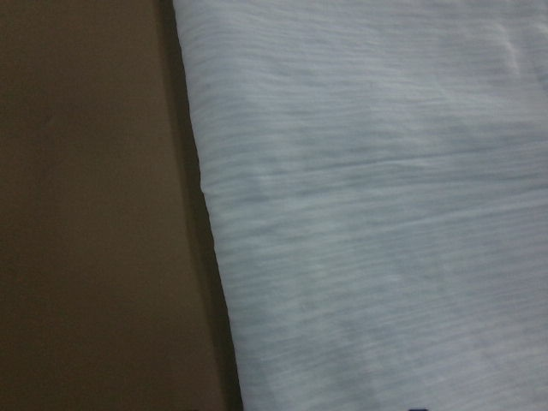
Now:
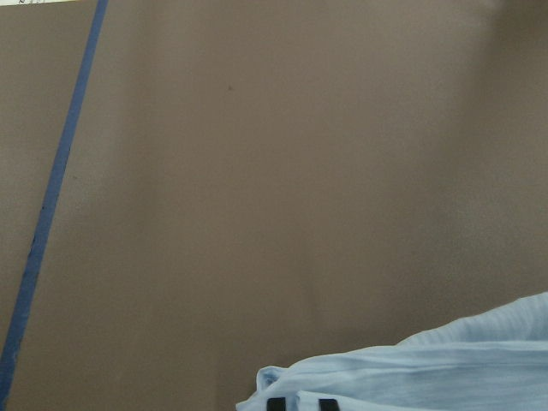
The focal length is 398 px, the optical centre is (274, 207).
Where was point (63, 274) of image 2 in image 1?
out of view
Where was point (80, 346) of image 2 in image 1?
out of view
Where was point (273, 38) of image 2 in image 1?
out of view
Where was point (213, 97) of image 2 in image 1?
out of view
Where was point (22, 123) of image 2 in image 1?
out of view
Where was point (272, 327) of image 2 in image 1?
out of view
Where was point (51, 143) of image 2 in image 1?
out of view
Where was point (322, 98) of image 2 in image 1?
out of view
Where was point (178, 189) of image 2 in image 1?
out of view
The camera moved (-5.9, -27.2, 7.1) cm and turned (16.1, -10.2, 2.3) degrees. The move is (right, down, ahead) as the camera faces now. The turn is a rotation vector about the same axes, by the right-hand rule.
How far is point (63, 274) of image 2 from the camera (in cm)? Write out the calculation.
Match in image 1: out of view, so can't triangulate
Depth by eye ≈ 24.8 cm
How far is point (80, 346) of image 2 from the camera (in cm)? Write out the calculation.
Match in image 1: out of view, so can't triangulate
Depth by eye ≈ 22.8 cm
